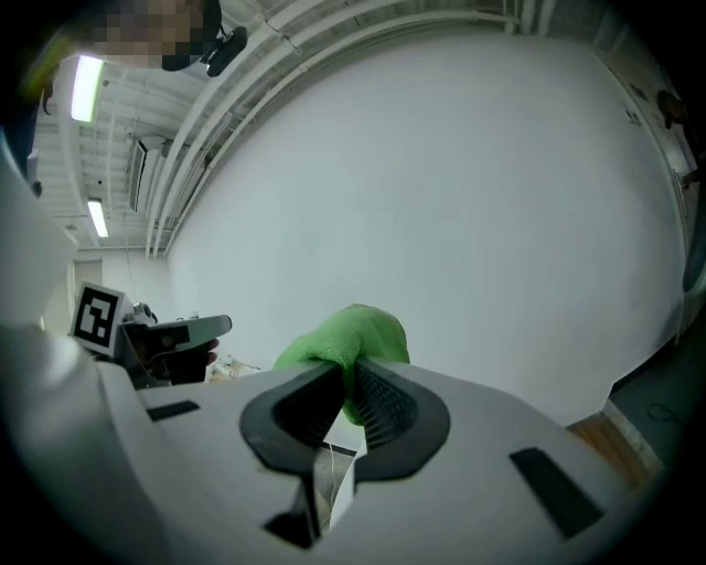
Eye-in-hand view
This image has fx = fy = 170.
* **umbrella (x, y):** Not in frame
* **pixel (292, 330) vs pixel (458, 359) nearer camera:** Pixel (458, 359)
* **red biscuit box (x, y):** Red biscuit box not found
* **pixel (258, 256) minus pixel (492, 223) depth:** 53 centimetres
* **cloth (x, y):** (346, 340)
